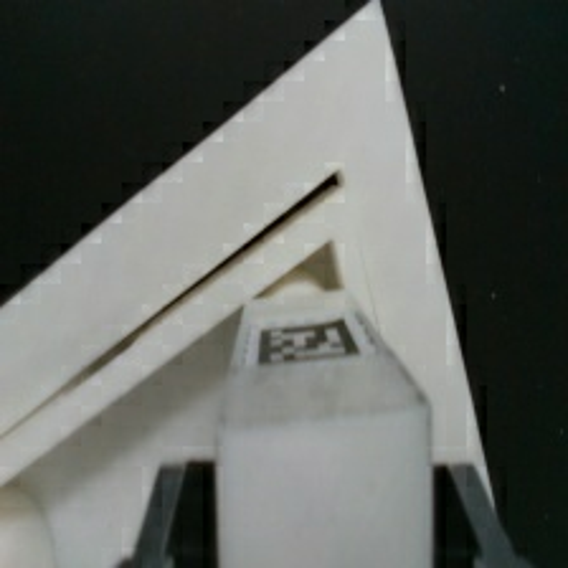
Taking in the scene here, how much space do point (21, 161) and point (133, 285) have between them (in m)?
0.06

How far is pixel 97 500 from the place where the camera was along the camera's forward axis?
151 millimetres

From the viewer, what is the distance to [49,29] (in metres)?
0.14

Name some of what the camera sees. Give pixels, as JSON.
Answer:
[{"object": "leg block", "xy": [315, 406]}]

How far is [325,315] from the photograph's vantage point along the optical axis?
0.09 meters

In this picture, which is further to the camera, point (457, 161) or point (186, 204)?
point (457, 161)

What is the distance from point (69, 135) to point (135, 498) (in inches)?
3.09

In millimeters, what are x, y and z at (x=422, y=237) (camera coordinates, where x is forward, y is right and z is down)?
(116, 39, -7)

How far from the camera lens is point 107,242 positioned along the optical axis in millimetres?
118

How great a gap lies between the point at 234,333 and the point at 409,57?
0.08 m

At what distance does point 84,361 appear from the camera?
12.2 cm

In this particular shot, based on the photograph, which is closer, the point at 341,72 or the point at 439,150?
the point at 341,72

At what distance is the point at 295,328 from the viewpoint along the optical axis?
0.279 ft

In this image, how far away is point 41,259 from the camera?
0.15 metres

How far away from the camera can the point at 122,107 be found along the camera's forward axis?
5.65 inches

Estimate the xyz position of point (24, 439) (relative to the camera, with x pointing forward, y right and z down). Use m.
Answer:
(0.125, -0.082, 0.028)
